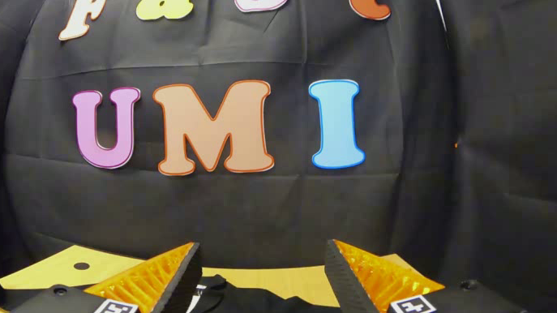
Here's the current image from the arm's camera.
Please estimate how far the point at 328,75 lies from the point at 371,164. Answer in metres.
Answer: Roughly 0.342 metres in a straight line.
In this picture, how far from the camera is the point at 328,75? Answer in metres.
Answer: Somewhere near 0.801 metres.
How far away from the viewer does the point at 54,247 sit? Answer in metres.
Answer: Roughly 0.687 metres.
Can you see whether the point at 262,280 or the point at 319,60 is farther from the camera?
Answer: The farther one is the point at 319,60.
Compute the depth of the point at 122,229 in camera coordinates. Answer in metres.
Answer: Approximately 0.733 metres.
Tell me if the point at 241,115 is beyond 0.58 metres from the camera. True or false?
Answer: True
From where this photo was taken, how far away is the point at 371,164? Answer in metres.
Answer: It's roughly 0.794 metres from the lens.
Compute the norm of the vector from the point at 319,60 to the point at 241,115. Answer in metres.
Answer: 0.323 metres
